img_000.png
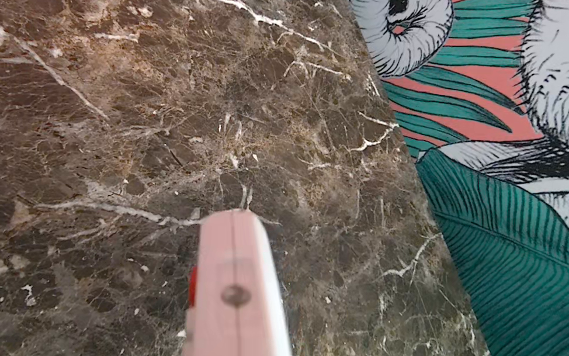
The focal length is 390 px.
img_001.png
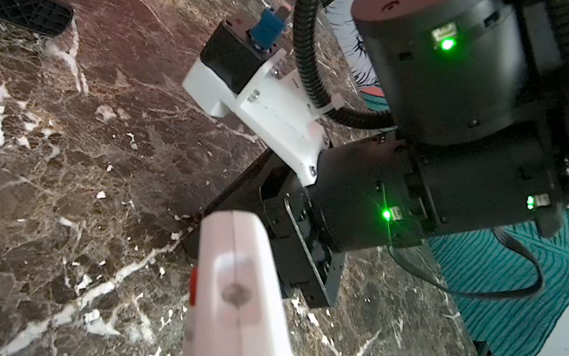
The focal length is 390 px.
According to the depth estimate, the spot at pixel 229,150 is 36 cm from the camera.
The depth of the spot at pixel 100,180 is 23 cm.
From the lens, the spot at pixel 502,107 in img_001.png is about 16 cm away.
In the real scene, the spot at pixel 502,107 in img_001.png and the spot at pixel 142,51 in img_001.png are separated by 27 cm, point to point.
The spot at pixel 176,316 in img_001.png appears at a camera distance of 25 cm.
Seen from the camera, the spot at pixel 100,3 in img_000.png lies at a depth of 33 cm.
